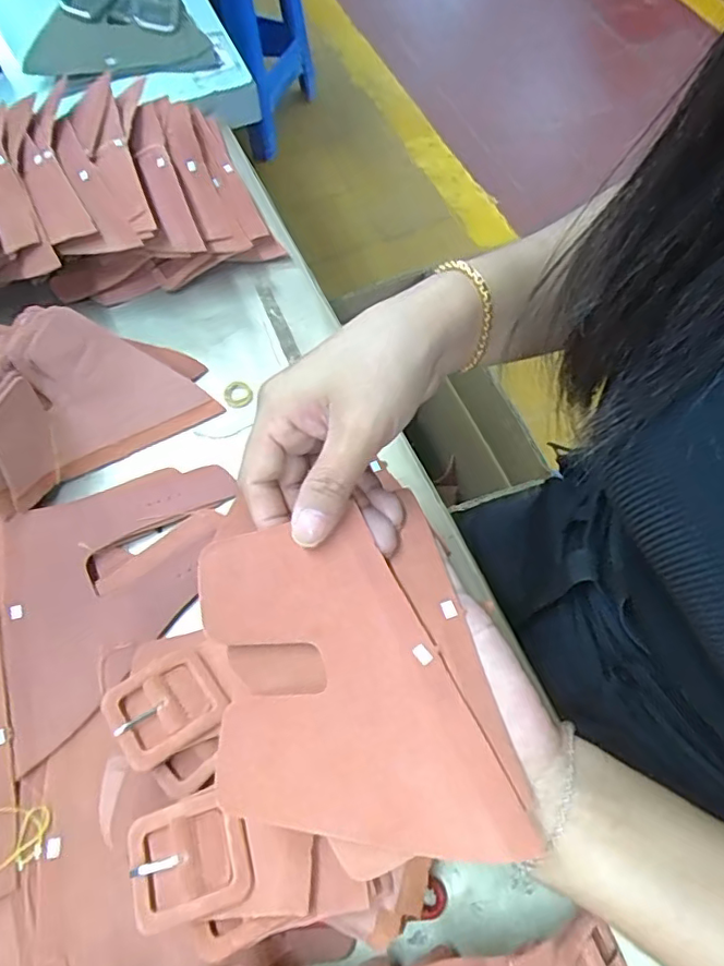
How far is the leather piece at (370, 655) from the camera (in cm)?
24.9
